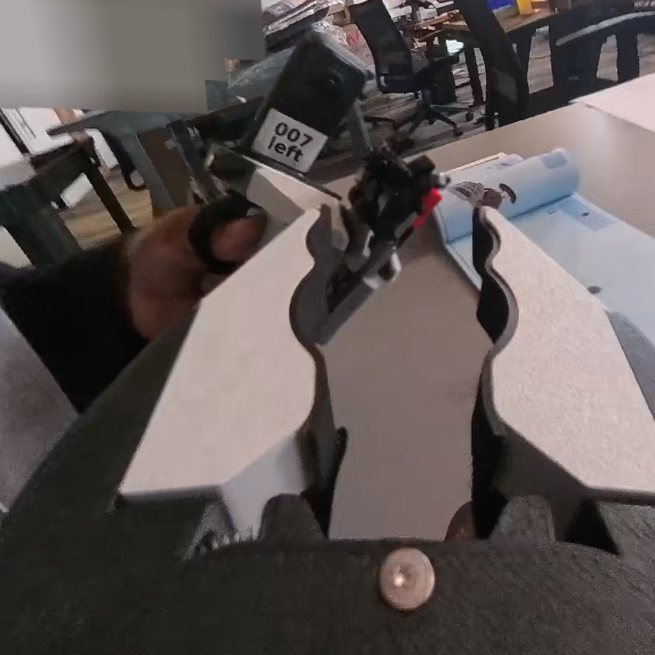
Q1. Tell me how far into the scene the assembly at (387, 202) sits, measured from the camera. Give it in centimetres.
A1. 16.3 centimetres

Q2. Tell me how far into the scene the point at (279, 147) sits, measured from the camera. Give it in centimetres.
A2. 29.7 centimetres

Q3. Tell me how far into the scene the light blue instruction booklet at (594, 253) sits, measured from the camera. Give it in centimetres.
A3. 30.5 centimetres

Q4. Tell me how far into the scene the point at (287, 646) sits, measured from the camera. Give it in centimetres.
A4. 5.2 centimetres

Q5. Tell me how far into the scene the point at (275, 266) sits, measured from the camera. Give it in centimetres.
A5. 10.7 centimetres

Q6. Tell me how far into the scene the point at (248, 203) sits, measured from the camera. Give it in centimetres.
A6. 23.2 centimetres

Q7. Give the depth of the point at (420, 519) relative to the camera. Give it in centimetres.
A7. 22.0 centimetres

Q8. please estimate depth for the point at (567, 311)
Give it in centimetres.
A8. 8.8 centimetres

